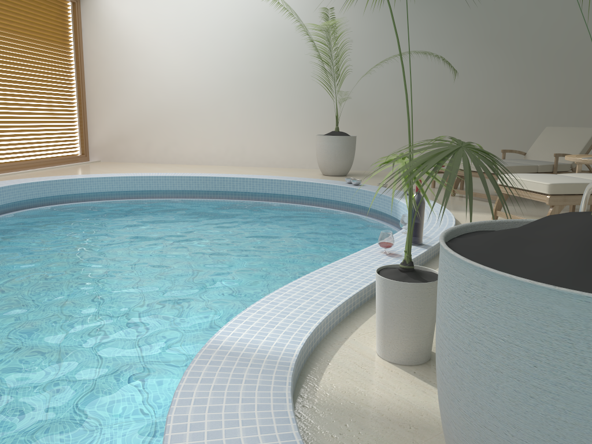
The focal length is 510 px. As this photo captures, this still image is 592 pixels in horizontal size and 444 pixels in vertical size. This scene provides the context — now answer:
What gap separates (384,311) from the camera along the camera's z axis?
1900 millimetres

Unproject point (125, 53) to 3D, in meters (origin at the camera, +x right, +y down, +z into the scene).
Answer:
(-3.16, -3.12, 9.48)

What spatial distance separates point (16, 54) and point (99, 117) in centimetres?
189

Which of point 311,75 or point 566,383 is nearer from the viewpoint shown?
point 566,383

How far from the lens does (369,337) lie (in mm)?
2138

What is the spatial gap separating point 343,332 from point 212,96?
7.92 m

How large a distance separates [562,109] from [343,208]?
464 centimetres

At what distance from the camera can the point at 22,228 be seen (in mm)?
5217

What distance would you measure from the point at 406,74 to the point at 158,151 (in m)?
4.75

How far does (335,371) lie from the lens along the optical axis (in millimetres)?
1846

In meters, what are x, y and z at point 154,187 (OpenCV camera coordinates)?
(-1.97, -0.48, 7.15)

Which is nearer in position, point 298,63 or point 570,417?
point 570,417

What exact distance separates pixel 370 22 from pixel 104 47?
16.0 feet

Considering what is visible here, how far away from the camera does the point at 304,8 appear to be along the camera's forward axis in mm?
8876

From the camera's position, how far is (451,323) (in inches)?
38.9

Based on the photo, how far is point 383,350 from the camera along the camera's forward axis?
6.35 ft

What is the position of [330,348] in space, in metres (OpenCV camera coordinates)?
(0.14, 0.50, 2.03)

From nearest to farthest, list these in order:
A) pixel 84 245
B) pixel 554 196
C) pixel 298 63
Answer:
pixel 554 196
pixel 84 245
pixel 298 63

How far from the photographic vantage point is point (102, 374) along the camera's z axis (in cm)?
231

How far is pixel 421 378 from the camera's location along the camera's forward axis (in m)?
1.81

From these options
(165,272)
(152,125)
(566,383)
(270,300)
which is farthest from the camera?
(152,125)

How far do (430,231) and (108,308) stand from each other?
232 centimetres

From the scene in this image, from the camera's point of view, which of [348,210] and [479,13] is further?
[479,13]
